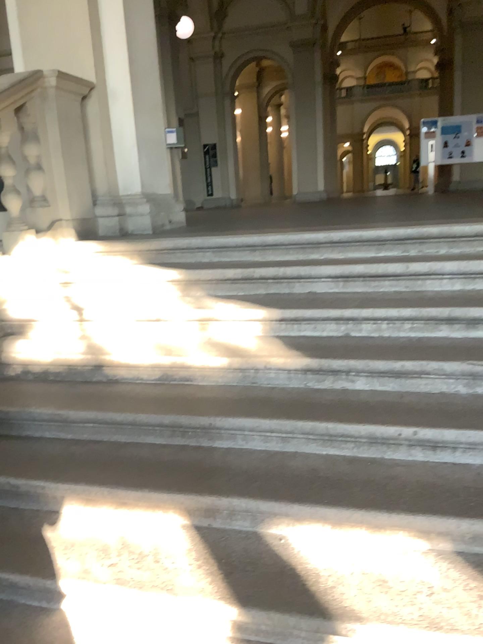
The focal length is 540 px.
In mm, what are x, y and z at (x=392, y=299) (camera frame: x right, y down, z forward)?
(707, -72, 2498)

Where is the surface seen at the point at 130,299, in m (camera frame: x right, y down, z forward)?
(-0.58, -0.08, 2.84)

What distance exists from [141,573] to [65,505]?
0.49 meters

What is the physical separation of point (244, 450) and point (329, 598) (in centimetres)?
65

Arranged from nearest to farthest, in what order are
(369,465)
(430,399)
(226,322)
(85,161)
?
1. (369,465)
2. (430,399)
3. (226,322)
4. (85,161)

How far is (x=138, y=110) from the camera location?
3.87 metres

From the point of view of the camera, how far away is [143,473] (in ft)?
6.40

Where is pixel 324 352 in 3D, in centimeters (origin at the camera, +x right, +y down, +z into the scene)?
(36, 16, 231)

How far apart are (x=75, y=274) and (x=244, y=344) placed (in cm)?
126

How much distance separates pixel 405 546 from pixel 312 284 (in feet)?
4.55

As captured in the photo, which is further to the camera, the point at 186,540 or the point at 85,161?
the point at 85,161

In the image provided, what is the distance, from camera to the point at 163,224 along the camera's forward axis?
4027 mm

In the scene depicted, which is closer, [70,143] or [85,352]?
[85,352]

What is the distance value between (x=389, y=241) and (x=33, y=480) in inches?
79.4

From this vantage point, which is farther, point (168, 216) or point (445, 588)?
point (168, 216)

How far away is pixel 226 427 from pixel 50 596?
0.80 m

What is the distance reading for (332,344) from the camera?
91.3 inches

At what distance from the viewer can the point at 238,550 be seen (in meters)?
1.68

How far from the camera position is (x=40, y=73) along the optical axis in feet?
10.5

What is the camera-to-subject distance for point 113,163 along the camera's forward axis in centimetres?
382

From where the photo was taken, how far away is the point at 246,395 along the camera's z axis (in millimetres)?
2199

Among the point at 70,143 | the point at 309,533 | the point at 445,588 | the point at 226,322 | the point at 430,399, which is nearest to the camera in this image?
the point at 445,588

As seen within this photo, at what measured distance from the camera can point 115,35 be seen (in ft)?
12.3
